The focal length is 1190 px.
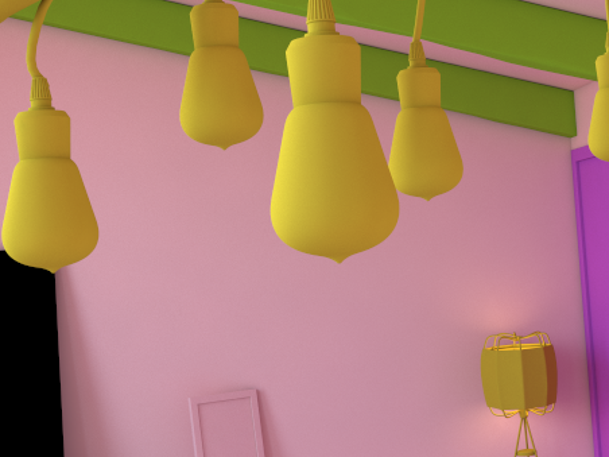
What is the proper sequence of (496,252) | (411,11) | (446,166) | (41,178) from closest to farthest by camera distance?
(41,178)
(446,166)
(411,11)
(496,252)

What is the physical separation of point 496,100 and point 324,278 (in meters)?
1.51

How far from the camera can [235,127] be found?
1.45 meters

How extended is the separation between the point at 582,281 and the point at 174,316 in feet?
8.22

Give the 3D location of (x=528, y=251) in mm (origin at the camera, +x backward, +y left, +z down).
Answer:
(-7355, -1397, 143)

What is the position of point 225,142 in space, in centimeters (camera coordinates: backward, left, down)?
(-148, 9, -10)

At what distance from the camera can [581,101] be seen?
23.4 ft

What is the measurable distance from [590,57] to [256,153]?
2.39 m

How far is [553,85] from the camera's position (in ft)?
23.8

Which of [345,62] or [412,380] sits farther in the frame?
[412,380]

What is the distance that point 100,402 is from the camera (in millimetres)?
7107

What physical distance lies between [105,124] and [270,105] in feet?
3.15

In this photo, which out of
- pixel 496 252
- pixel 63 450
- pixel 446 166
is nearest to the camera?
pixel 446 166

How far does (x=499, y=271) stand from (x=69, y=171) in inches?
243

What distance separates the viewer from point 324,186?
902mm

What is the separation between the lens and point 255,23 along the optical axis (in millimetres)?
7120

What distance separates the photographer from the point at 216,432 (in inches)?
276

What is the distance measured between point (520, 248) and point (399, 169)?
5913 mm

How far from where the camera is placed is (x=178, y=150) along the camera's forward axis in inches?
283

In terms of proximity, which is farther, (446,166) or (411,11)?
(411,11)

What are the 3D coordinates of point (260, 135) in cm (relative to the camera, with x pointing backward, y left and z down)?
(-724, 26, -56)

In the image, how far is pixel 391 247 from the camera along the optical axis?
728 centimetres

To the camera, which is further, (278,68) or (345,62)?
(278,68)
